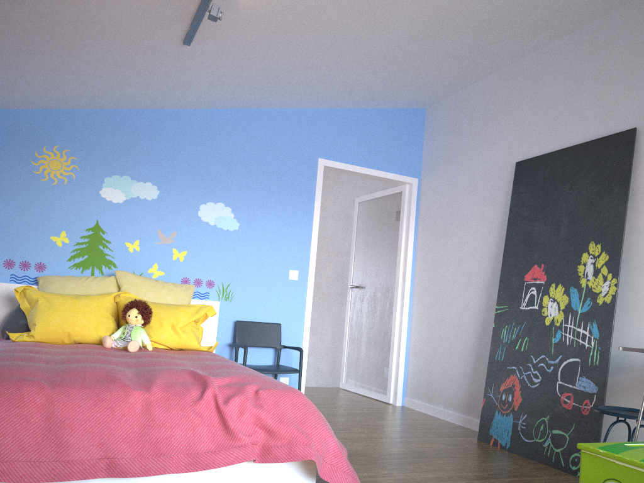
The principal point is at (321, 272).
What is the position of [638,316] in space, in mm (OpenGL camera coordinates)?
(1774, -246, -3125)

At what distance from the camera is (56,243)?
13.1ft

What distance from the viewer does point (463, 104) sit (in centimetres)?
482

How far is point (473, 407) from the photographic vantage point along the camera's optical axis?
428cm

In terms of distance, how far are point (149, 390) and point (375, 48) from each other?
2.59 meters

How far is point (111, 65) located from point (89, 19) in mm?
616

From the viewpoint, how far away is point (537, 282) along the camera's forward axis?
3.67 meters

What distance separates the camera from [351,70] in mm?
3983

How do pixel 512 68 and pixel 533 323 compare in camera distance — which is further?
pixel 512 68

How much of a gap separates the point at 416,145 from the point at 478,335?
1.98m

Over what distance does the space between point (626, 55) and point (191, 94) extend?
289cm

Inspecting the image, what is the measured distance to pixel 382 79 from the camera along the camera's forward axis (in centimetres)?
429

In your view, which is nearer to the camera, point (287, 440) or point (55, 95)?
point (287, 440)

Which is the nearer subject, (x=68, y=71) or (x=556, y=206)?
(x=68, y=71)

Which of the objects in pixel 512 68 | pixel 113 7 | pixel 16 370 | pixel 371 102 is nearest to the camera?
pixel 16 370

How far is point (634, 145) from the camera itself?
3215 mm

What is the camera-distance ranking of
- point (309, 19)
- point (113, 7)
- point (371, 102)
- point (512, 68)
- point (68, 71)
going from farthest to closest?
point (371, 102), point (512, 68), point (68, 71), point (309, 19), point (113, 7)

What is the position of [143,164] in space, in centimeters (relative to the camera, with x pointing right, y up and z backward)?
(-136, 82, -426)

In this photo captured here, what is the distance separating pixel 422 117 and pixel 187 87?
7.79 ft

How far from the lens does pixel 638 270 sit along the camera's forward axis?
315cm

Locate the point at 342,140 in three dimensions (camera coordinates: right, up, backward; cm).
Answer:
(18, 117, -497)

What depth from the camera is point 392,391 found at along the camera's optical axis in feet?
16.9

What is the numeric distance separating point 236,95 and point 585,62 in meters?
2.46
